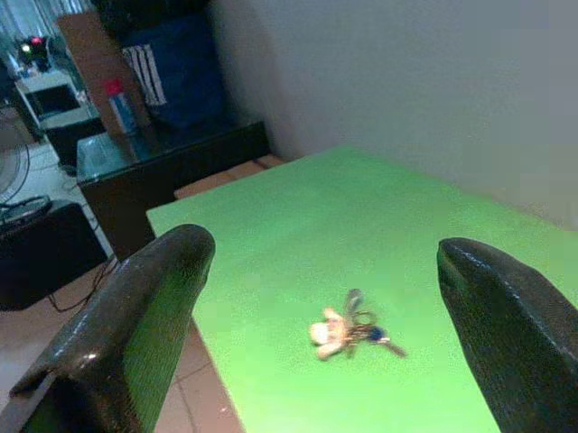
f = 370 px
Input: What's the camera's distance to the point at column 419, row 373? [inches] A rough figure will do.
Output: Around 13 inches.
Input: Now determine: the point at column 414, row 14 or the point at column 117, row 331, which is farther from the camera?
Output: The point at column 414, row 14.
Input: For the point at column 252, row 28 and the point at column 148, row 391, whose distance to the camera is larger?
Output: The point at column 252, row 28.
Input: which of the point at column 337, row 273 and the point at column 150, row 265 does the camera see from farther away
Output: The point at column 337, row 273.
